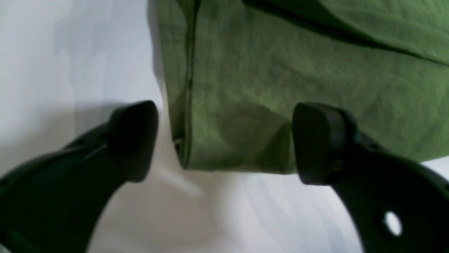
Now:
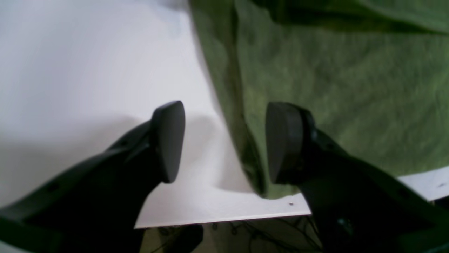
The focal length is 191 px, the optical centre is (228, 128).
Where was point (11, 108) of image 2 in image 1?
out of view
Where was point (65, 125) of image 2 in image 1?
out of view
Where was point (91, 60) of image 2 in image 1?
out of view
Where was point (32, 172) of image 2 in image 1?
out of view
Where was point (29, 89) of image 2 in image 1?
out of view
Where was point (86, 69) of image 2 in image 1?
out of view
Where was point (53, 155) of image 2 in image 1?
out of view
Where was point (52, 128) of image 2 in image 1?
out of view
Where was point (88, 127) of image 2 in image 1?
out of view
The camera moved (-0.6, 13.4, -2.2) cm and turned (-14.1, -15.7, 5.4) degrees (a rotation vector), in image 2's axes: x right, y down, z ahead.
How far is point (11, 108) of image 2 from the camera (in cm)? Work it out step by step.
In image 1: out of view, so can't triangulate
Depth by eye ≈ 18.9 cm
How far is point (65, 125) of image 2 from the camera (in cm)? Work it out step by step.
In image 1: out of view, so can't triangulate
Depth by eye ≈ 17.9 cm
